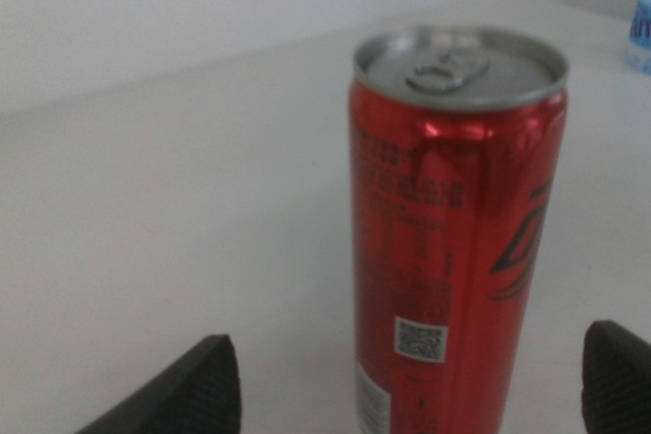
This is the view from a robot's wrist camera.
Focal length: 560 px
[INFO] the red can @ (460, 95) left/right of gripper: Right
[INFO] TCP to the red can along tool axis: 3.6 centimetres
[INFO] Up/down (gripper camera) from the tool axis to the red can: Up
